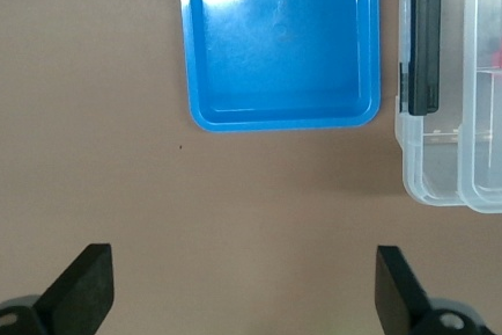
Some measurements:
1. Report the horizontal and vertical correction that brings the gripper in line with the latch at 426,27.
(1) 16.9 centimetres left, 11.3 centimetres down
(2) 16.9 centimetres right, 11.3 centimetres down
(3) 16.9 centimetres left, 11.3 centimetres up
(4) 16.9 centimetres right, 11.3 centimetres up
4
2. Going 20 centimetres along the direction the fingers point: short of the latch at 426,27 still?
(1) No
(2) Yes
2
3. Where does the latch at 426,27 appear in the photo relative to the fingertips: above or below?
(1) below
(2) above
2
